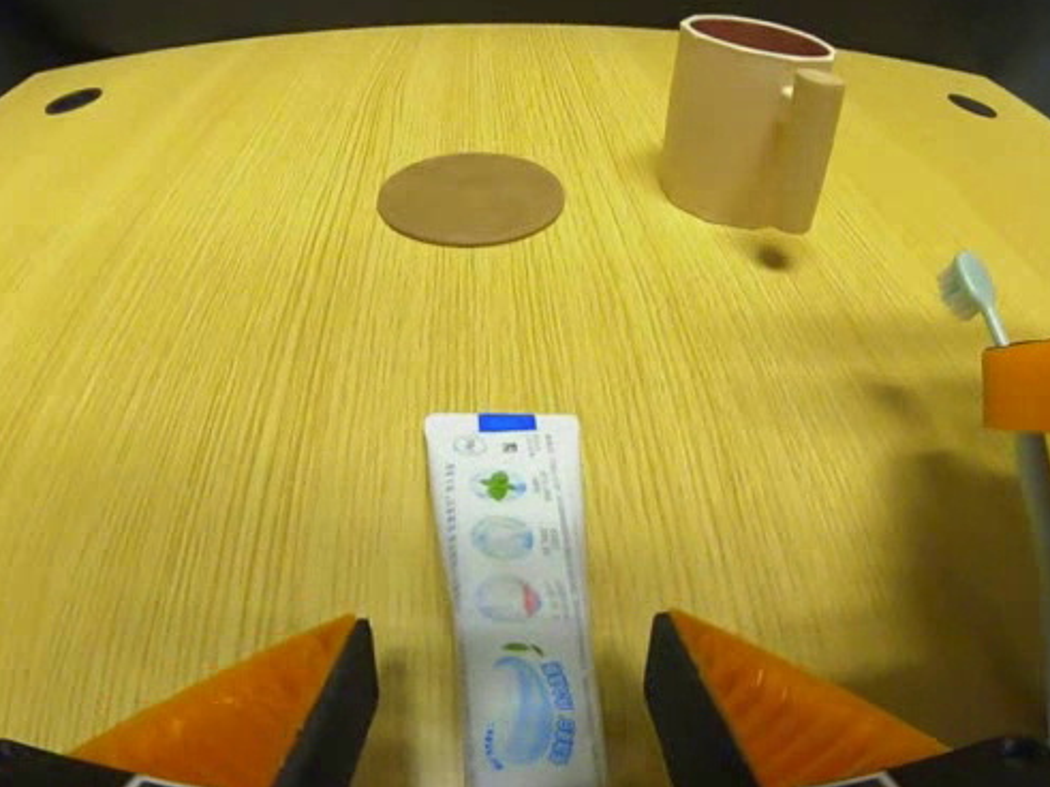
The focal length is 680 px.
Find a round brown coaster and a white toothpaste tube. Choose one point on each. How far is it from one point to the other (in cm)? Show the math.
Round brown coaster: at (473, 197), depth ≈ 31.7 cm
White toothpaste tube: at (501, 458), depth ≈ 19.4 cm
Gap in the image plane ≈ 12.2 cm
Depth gap = 31.7 − 19.4 = 12.3 cm
Straight-line distance = √(gap in the image plane² + depth gap²) = √(12.2² + 12.3²) = 17.3 cm
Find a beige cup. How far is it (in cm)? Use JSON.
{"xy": [758, 95], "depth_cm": 25.6}
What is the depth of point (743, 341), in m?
0.25
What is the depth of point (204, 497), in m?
0.19
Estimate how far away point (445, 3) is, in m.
0.54
